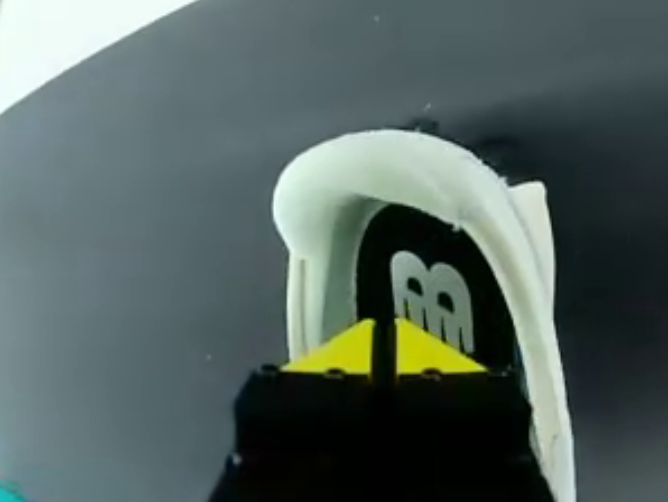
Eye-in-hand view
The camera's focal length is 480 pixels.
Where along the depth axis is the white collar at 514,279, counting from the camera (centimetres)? Roughly 11.3 centimetres
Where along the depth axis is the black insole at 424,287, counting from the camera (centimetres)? Roughly 15.6 centimetres
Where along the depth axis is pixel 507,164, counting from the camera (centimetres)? Roughly 19.6 centimetres
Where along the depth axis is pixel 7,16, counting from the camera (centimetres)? Roughly 179.0 centimetres
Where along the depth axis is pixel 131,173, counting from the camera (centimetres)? Roughly 28.9 centimetres
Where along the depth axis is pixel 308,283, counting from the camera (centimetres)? Roughly 14.7 centimetres
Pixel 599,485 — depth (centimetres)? Roughly 17.9 centimetres
